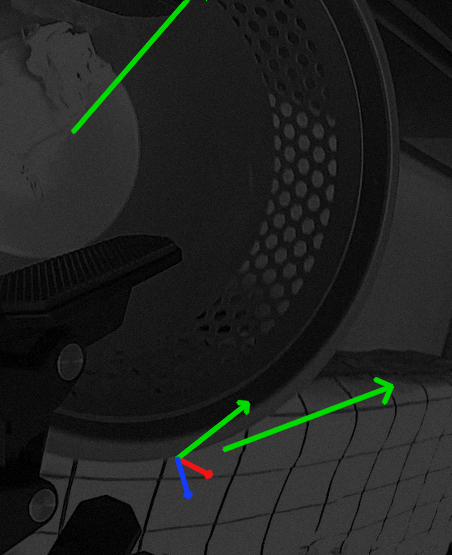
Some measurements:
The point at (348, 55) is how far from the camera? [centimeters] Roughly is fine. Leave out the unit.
25

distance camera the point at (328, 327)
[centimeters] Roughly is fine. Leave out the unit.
27

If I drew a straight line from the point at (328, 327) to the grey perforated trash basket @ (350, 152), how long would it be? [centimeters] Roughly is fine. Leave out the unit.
10

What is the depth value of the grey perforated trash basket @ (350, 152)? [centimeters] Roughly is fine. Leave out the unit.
28

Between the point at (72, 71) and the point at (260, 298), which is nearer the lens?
point at (260, 298)

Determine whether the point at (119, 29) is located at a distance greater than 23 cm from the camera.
yes

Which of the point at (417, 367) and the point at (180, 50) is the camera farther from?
point at (417, 367)

